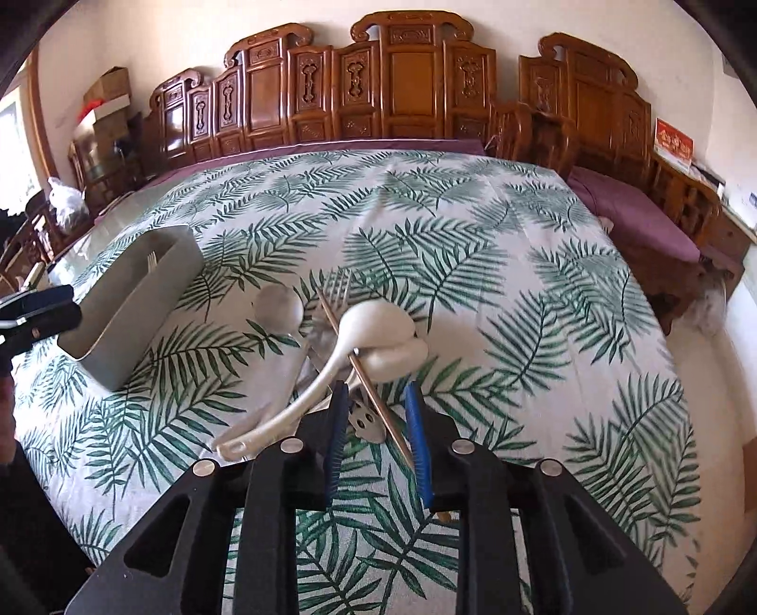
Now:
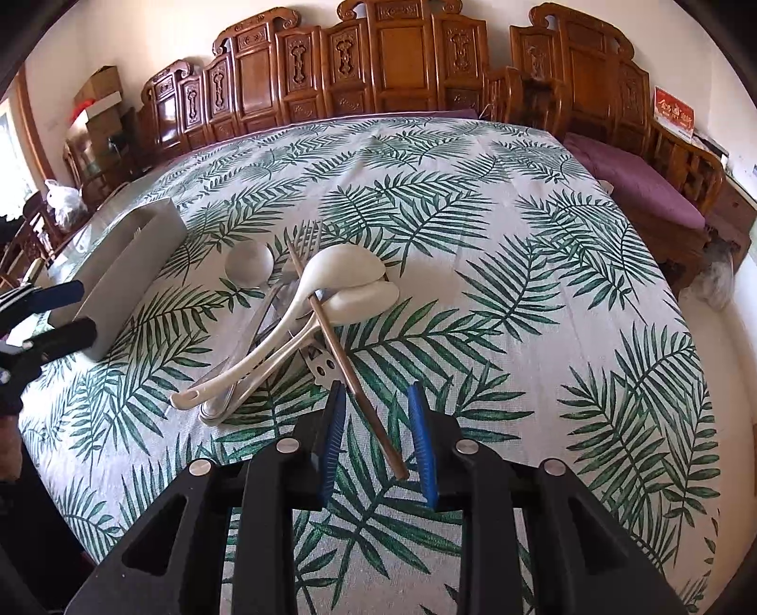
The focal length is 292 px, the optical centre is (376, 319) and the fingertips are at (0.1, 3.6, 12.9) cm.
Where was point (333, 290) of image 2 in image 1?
[369, 348]
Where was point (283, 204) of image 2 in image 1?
[305, 243]
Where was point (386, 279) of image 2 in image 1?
[416, 336]
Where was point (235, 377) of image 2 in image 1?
[278, 429]
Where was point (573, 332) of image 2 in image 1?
[577, 386]
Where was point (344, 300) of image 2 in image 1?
[381, 359]
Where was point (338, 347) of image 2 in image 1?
[380, 404]
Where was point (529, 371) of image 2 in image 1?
[540, 423]
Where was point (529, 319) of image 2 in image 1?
[541, 375]
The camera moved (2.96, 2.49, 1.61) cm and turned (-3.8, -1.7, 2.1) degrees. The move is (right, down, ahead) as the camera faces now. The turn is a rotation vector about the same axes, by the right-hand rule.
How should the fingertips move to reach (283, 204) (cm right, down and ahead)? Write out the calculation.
Same point in image 1: (305, 243)
Lens distortion: too large to triangulate
Depth ≈ 29.7 cm
Right of the camera ≈ -10.4 cm
Down from the camera ≈ -12.9 cm
Offset = (right, down, depth) − fingertips = (-10.4, -12.9, 29.7) − (0.1, 3.6, 12.9) = (-10.5, -16.5, 16.8) cm
Would the fingertips close on that exact spot? no
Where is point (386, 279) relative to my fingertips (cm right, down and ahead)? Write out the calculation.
Same point in image 1: (416, 336)
Lens distortion: small
With the camera's turn undone = (416, 336) rotated by (3.8, 1.7, -2.1) degrees = (425, 315)
Disparity in x = 425 − 386 = 39 px
Pixels from centre = 425 − 376 = 49 px
Depth = (focal length × move right − pixels from centre × move ahead) ÷ disparity = (292 × 2.96 − 49 × 1.61) ÷ 39 = (864.32 − 78.89) ÷ 39 = 785.43 ÷ 39 = 20.1 cm
Right of the camera = (x − centre x) × depth ÷ focal length = (386 − 376) × 20.1 ÷ 292 = 0.7 cm
Down from the camera = (y − centre y) × depth ÷ focal length = (279 − 319) × 20.1 ÷ 292 = -2.8 cm
Offset = (right, down, depth) − fingertips = (0.7, -2.8, 20.1) − (0.1, 3.6, 12.9) = (0.6, -6.4, 7.2) cm
Would the fingertips close on that exact spot? no
